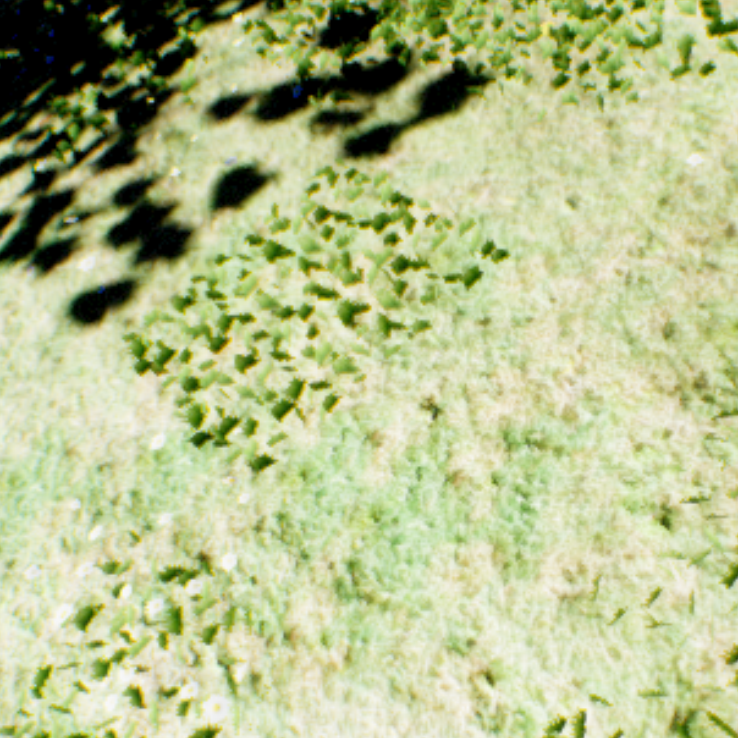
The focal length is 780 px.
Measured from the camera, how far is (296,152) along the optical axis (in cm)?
483

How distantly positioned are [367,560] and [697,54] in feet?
8.99

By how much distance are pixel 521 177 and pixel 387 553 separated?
1.96 meters

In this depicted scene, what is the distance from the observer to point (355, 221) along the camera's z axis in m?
4.22

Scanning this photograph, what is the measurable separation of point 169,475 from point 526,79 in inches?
103

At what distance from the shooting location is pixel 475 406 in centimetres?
303

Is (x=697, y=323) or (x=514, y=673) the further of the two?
(x=697, y=323)

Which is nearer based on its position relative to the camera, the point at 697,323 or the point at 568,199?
the point at 697,323

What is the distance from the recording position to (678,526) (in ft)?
7.62

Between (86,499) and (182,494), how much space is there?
0.58 meters

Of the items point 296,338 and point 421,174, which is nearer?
point 296,338

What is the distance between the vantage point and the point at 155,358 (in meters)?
4.23

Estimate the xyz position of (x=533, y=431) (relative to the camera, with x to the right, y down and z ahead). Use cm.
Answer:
(61, 23, 281)

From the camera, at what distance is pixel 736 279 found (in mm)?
2791

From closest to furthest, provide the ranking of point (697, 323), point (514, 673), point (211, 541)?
point (514, 673), point (697, 323), point (211, 541)

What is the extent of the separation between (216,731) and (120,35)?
5931 mm

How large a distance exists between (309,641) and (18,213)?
14.6ft

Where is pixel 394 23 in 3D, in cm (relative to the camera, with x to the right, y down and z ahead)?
(21, -199, 499)

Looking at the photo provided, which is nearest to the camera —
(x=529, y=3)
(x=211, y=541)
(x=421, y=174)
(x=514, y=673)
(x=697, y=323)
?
(x=514, y=673)

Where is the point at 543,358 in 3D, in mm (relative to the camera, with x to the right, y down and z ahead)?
(691, -37, 3022)

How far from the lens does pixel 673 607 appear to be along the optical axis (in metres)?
2.18

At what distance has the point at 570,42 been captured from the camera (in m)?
4.12

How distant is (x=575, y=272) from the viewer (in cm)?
322
